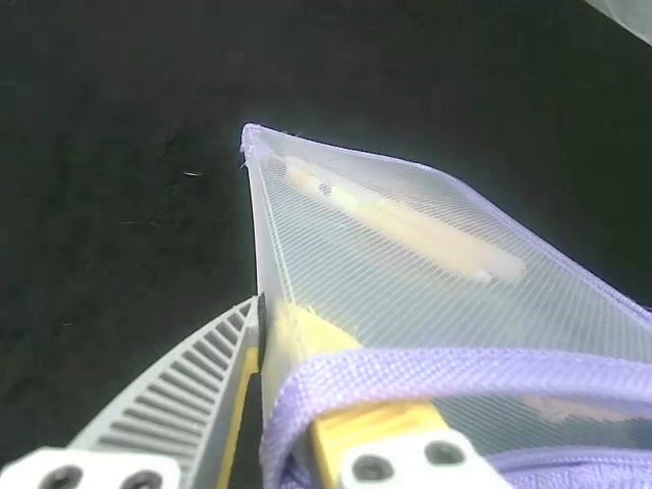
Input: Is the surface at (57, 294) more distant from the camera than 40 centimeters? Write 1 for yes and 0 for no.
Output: 0
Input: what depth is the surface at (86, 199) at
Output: About 27.0 centimeters.
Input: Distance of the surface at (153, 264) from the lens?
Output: About 26.7 centimeters.
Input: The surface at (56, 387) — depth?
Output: About 25.0 centimeters.
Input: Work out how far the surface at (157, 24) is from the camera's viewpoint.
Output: About 29.3 centimeters.
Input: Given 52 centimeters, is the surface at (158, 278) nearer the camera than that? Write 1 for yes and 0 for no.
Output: 1
